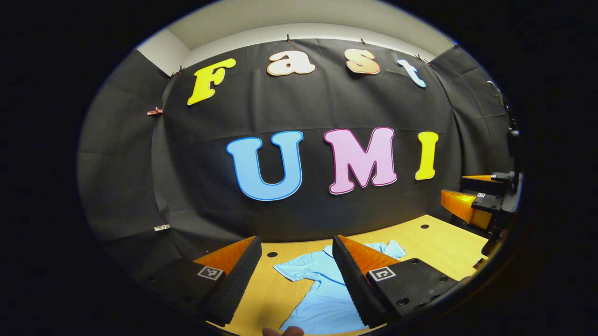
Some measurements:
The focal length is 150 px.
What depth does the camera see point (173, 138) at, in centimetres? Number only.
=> 56.5
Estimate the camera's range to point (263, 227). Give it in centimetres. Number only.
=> 66.2
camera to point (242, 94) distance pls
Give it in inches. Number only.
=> 22.1
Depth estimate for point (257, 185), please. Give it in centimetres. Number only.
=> 62.5
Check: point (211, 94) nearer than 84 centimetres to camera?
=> Yep
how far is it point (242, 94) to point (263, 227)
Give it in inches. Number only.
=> 28.1
